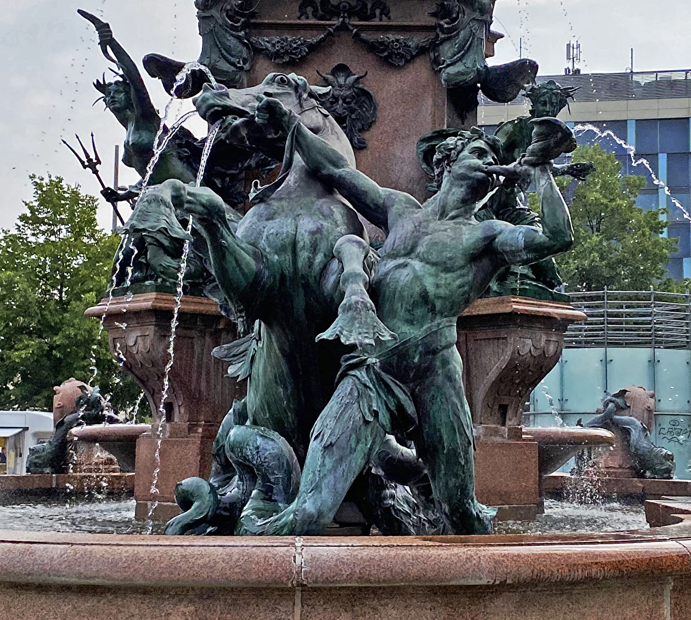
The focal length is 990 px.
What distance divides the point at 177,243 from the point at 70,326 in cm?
2086

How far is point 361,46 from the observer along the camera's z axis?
791cm

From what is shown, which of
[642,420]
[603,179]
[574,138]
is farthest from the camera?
[603,179]

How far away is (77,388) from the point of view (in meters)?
11.9

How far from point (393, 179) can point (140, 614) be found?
5338mm

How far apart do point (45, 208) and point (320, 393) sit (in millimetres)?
22104

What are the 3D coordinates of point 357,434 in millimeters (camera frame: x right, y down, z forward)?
(49, 509, 4016)

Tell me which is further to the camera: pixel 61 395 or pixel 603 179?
pixel 603 179

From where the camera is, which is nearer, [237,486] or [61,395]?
[237,486]

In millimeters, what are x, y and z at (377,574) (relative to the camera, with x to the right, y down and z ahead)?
(94, 773, 2873)

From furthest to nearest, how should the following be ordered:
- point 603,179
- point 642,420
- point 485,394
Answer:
point 603,179 → point 642,420 → point 485,394

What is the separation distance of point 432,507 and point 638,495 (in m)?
5.35

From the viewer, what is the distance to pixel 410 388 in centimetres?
425

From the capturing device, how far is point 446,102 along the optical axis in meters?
7.89

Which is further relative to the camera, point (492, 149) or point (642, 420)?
point (642, 420)

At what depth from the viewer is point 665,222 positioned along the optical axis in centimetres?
3148

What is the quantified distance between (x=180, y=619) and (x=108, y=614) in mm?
220

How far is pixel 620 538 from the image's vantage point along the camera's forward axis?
3.35 m

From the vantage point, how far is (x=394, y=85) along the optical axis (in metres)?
7.89

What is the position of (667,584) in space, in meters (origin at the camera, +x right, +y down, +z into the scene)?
(1.06, 0.90, 3.24)

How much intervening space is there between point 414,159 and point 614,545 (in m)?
5.03

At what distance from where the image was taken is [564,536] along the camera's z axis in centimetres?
333

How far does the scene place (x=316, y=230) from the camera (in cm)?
448
